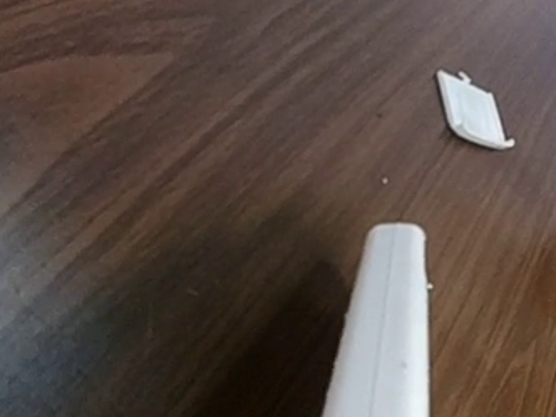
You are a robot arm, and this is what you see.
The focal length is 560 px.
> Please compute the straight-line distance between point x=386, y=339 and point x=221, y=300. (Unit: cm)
It comes to 5.9 centimetres.
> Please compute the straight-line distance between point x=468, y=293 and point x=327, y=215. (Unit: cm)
It comes to 7.8 centimetres.
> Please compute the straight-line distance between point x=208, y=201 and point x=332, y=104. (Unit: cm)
It comes to 6.9 centimetres.
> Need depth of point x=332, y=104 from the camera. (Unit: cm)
19.6 centimetres or so.
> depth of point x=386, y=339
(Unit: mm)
Roughly 95 millimetres.
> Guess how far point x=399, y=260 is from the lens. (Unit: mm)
Roughly 128 millimetres from the viewpoint.
